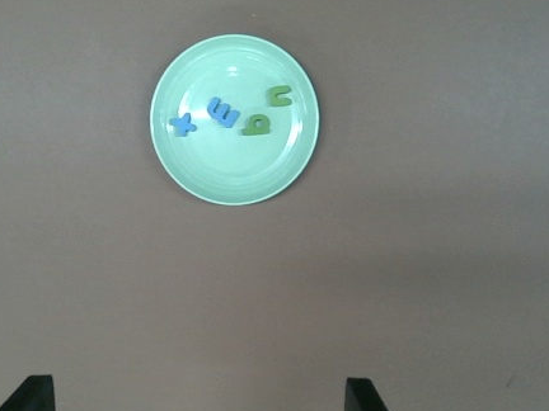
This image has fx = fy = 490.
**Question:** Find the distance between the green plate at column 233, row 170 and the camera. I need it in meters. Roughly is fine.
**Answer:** Looks like 0.61 meters.

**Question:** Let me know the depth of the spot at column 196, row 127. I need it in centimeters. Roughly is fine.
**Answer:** The camera is 60 centimeters from the spot at column 196, row 127.

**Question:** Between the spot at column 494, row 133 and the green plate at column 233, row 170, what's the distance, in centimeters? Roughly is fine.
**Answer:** About 32 centimeters, straight-line.

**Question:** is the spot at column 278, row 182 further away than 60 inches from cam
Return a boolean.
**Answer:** False

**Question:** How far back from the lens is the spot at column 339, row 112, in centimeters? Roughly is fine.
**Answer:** Depth: 61 centimeters.

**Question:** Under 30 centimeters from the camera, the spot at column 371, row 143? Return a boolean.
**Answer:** False

